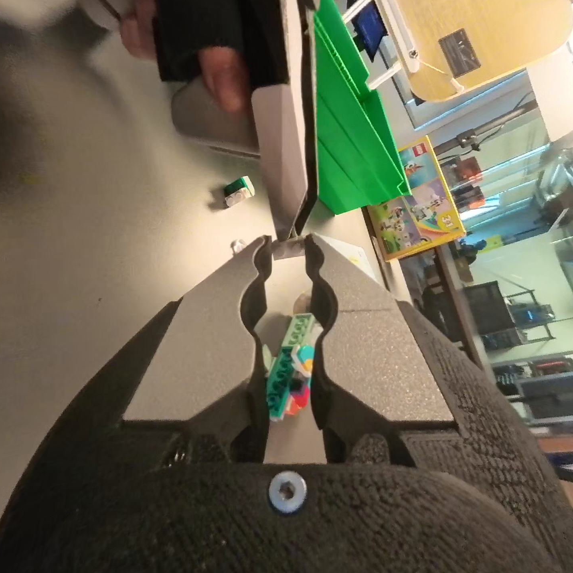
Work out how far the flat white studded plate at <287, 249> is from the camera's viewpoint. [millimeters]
About 148 mm from the camera.

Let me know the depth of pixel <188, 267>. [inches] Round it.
The camera is 8 in from pixel <188, 267>.

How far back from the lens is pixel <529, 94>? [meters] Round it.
Close to 0.66 m.

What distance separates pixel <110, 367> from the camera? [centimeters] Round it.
Approximately 8 cm.

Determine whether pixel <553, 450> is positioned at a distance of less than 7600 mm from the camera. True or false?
True.

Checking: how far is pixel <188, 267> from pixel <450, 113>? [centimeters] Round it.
I'd say 559 cm.

